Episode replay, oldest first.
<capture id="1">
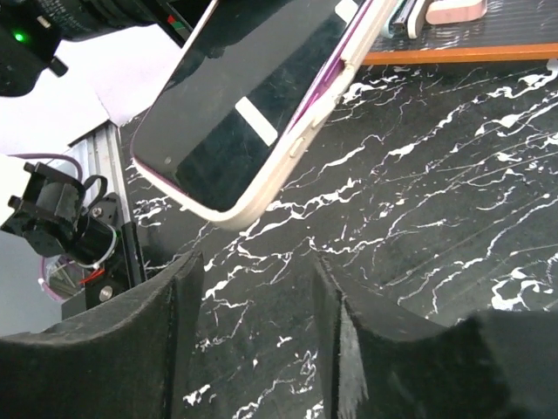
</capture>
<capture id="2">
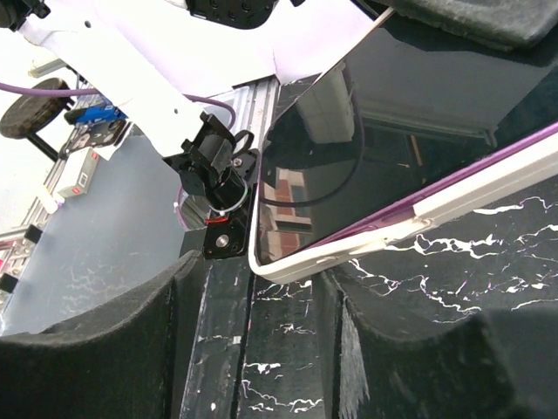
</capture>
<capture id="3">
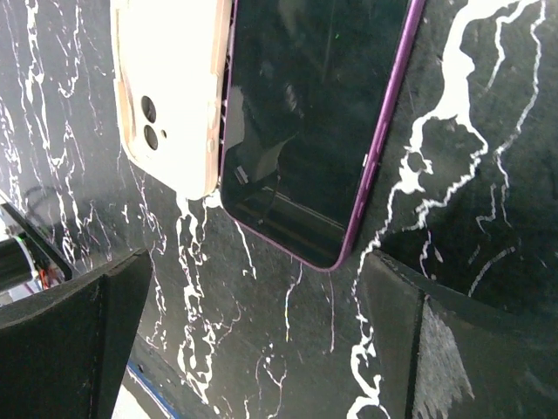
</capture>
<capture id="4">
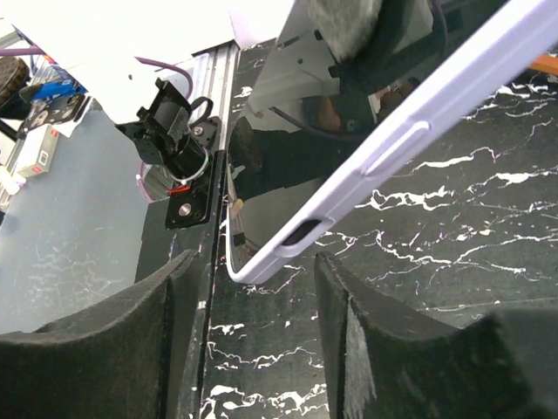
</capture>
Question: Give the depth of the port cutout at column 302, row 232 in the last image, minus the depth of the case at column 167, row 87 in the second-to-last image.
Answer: -94 mm.

